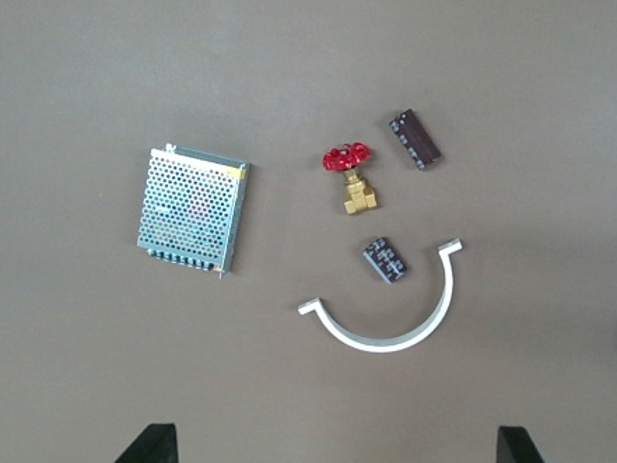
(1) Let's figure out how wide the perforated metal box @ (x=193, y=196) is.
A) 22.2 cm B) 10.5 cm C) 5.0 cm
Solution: B
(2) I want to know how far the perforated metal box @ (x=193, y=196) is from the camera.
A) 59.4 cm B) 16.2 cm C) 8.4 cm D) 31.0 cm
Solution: A
